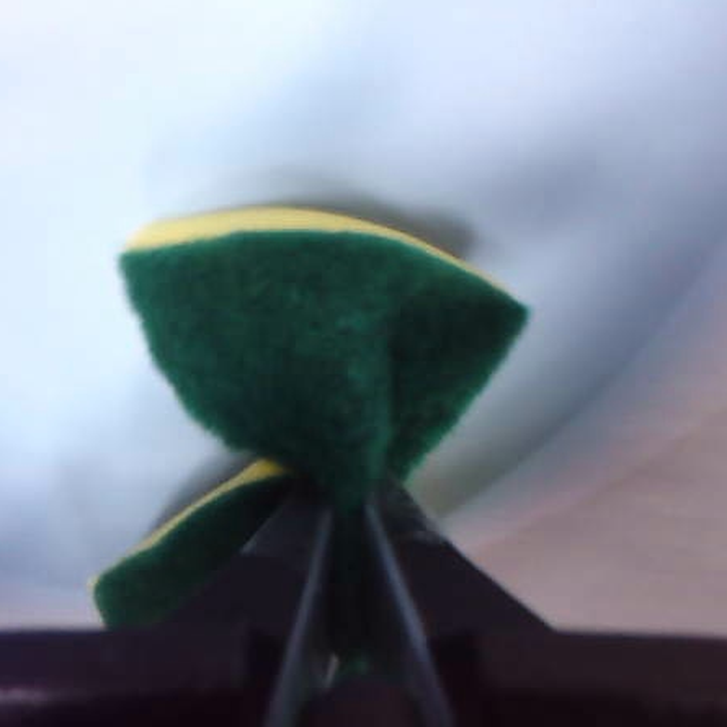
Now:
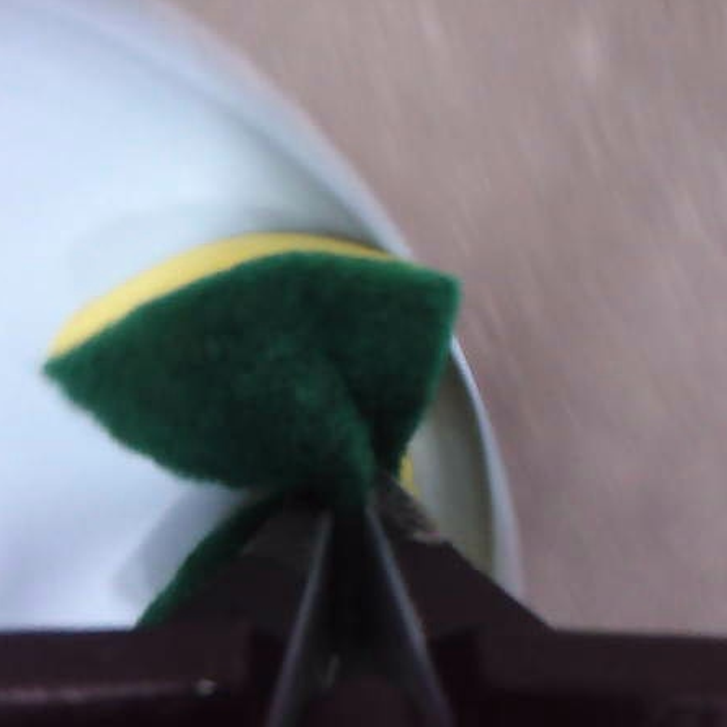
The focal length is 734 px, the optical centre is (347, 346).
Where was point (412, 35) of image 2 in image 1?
out of view
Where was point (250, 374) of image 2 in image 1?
moved
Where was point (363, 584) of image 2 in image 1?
on the gripper
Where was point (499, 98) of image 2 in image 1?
out of view
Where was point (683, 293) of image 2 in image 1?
out of view
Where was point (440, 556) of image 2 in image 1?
on the gripper
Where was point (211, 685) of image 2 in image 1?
on the gripper
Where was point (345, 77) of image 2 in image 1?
out of view
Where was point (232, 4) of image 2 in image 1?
out of view
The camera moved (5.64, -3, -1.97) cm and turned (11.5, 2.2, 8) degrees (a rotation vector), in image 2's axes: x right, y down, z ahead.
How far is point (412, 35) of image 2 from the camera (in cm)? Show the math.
Same point in image 1: out of view, so can't triangulate
Estimated depth ≈ 31.7 cm
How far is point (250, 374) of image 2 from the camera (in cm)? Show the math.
Same point in image 1: it moved, so can't triangulate
Estimated depth ≈ 13.7 cm
